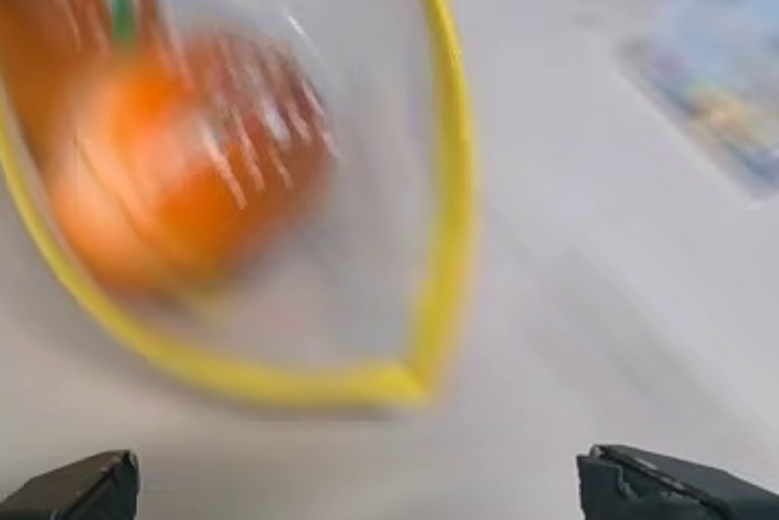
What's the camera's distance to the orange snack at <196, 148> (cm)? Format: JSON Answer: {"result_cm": 16.9}
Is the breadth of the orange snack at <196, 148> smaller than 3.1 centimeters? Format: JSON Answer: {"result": false}
